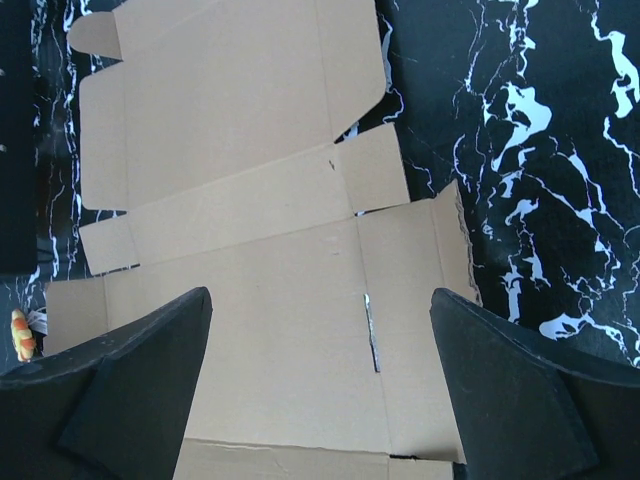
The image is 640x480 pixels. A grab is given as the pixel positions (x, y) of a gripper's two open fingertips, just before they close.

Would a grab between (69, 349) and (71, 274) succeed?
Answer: Yes

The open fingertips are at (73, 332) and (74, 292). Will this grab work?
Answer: No

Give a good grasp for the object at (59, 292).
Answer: [[70, 275], [77, 348]]

